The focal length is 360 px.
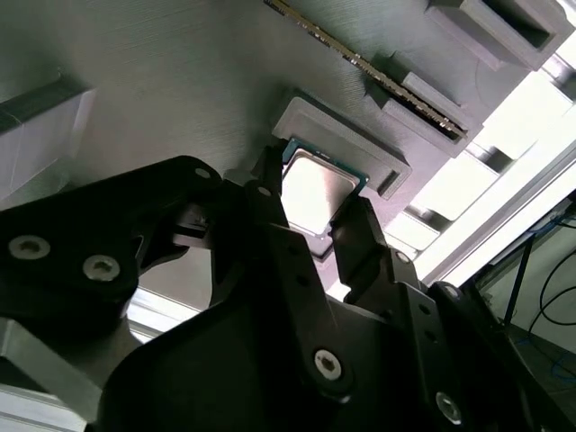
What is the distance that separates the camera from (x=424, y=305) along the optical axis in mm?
92

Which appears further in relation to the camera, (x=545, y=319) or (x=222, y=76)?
(x=545, y=319)

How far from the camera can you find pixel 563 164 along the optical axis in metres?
0.165

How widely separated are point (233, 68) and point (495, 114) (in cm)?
11.3

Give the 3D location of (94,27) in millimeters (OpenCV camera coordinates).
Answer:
(-70, -68, 128)

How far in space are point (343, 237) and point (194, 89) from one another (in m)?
0.084

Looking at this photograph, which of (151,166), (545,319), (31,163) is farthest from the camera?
(545,319)

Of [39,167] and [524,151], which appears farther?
[524,151]

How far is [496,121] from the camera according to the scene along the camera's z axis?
0.507ft

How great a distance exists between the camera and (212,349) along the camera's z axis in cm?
6.6

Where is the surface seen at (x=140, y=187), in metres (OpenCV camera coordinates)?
(-0.038, -0.007, 0.092)

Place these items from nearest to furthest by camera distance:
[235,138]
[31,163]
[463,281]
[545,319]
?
[31,163] → [235,138] → [463,281] → [545,319]

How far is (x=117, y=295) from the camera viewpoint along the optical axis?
6.5 cm

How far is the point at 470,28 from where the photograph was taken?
11.6cm

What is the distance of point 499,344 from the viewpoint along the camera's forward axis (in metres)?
0.094

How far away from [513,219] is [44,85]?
0.223 meters

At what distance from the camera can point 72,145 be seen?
15.1 cm

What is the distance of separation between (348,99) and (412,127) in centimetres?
3.0

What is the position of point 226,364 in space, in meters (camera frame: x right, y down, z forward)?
(-0.011, 0.027, 0.064)

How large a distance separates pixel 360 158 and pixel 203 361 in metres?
0.106

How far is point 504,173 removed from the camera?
6.65 inches

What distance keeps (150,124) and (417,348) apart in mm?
129

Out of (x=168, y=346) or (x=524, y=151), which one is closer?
(x=168, y=346)
